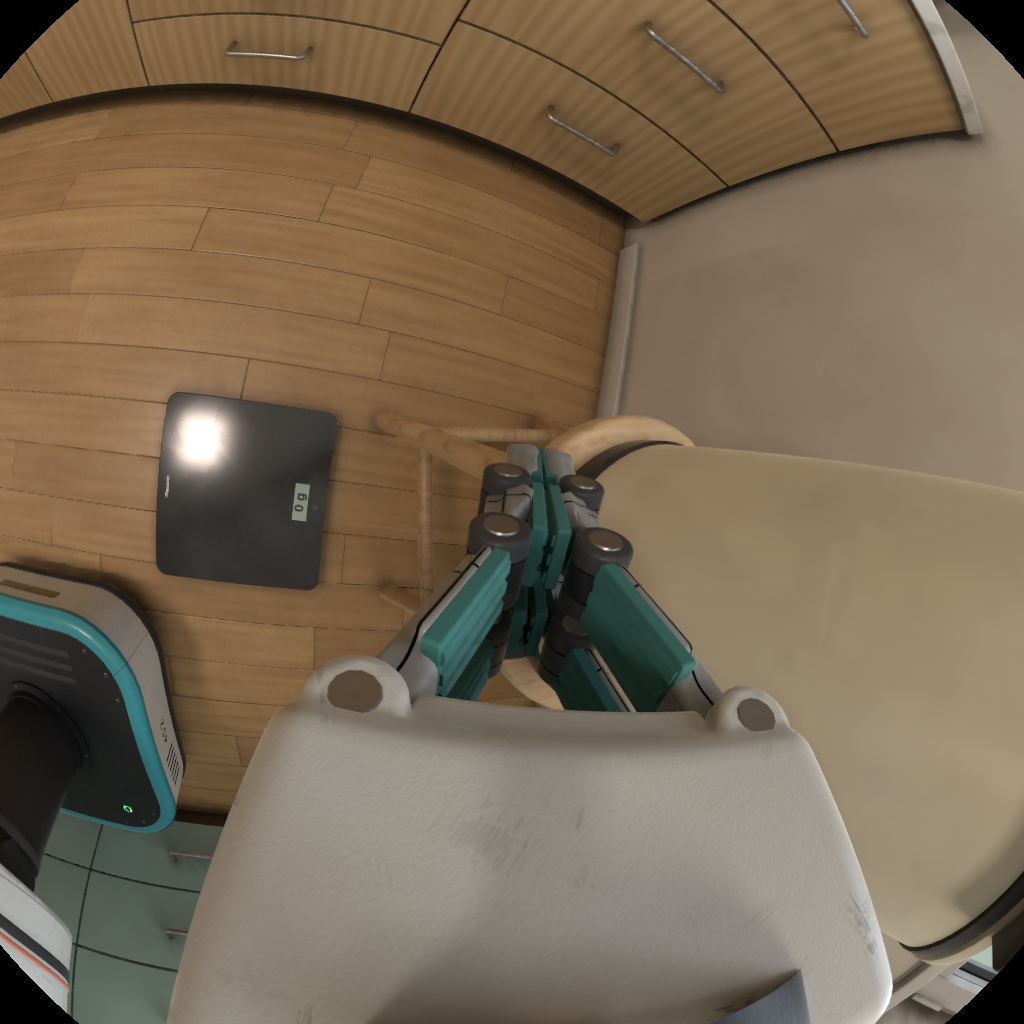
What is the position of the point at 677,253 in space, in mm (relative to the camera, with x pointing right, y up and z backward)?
(341, 532, -666)

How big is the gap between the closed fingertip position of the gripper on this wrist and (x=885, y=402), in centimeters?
52.0

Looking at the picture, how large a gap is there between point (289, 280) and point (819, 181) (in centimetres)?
91.0

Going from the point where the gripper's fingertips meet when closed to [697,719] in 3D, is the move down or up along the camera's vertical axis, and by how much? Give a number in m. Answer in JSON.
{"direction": "down", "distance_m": 0.030}

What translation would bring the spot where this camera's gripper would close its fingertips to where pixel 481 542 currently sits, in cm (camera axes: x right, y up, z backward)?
(-1.3, -0.3, 6.0)

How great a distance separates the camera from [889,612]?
0.313ft

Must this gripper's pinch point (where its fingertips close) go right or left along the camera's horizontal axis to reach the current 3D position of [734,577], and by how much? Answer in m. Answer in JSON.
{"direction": "right", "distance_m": 0.091}

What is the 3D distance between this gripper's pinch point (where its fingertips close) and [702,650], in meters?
0.10

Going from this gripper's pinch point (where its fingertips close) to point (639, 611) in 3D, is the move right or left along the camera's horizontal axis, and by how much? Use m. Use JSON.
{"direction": "right", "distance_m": 0.018}

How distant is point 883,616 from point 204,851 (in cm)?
102.3

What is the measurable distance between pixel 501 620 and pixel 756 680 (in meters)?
0.11

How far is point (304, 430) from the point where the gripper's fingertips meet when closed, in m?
0.56

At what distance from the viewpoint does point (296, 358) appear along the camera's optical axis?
0.57 metres

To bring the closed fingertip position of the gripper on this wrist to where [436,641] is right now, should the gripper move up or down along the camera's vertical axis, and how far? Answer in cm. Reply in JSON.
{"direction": "down", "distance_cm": 1.7}

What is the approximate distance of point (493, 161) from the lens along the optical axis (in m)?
0.63

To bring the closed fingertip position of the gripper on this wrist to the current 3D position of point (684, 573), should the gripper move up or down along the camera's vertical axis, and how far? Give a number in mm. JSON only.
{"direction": "down", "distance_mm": 26}

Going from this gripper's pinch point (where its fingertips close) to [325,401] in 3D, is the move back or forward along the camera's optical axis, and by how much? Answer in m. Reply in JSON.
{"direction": "forward", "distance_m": 0.454}

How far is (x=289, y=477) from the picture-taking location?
57.6 cm

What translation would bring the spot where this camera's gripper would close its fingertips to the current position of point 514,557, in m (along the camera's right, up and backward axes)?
(-0.006, -0.006, 0.058)

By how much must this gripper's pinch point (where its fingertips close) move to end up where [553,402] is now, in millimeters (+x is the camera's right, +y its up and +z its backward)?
(78, 227, -651)
